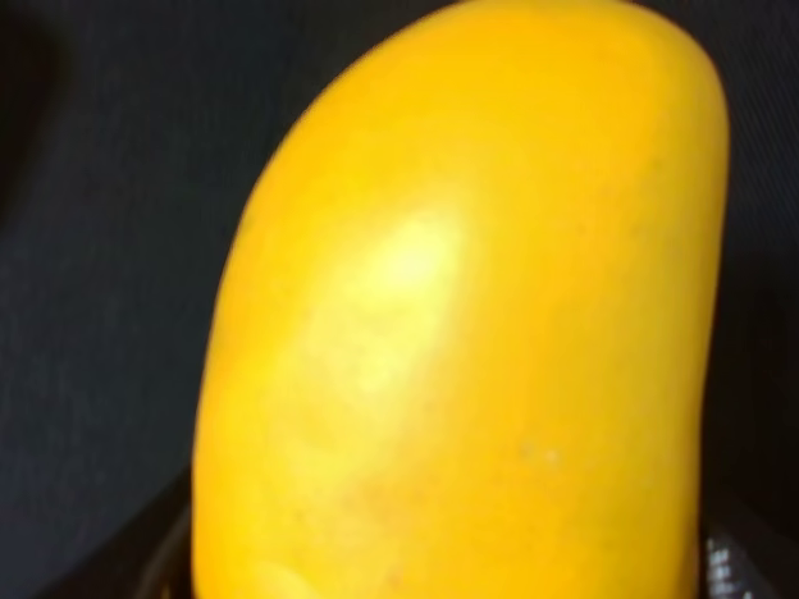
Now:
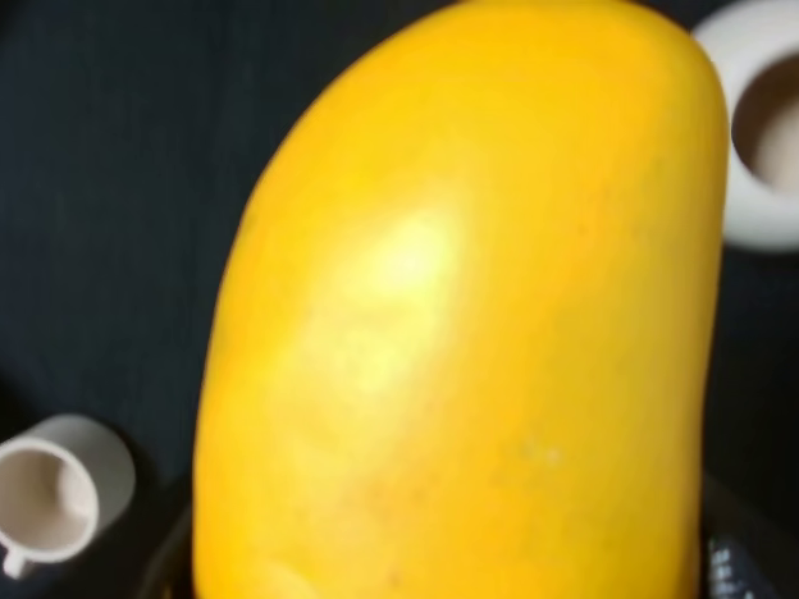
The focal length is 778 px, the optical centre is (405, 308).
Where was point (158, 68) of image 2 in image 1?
[92, 525]
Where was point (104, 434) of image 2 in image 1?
out of view
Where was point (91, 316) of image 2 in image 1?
out of view
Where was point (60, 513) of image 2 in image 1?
out of view
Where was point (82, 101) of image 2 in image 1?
[2, 547]
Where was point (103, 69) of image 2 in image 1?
[29, 517]
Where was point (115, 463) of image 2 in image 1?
out of view
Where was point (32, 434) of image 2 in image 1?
out of view
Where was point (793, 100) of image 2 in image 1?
out of view
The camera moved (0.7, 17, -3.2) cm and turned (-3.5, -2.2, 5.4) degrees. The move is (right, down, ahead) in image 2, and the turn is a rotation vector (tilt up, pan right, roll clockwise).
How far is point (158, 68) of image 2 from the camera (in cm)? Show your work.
Match in image 1: (92, 525)
Lens distortion: small
Without the rotation = (92, 525) rotated by (3.5, 2.2, -5.4) degrees = (150, 498)
Parallax in y = 498 - 68 = 430 px
Pixels from centre = 498 - 308 = 190 px
Depth = (focal length × move down - pixels from centre × move ahead) / parallax = (778 × 17 - 190 × (-3.2)) / 430 = (13226 - (-608)) / 430 = 13834 / 430 = 32.2 cm
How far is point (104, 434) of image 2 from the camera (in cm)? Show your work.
Match in image 1: out of view, so can't triangulate
Depth ≈ 35.0 cm
